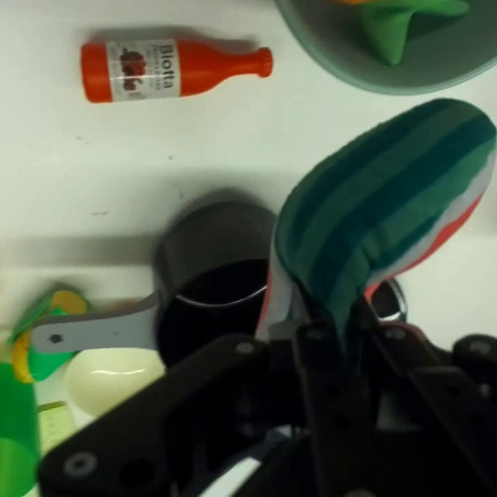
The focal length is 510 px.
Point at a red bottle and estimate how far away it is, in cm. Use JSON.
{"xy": [207, 66], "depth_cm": 28.6}
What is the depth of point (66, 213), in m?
0.341
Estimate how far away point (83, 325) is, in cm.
29.0
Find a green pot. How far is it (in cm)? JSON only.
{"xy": [417, 72], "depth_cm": 26.4}
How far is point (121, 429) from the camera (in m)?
0.094
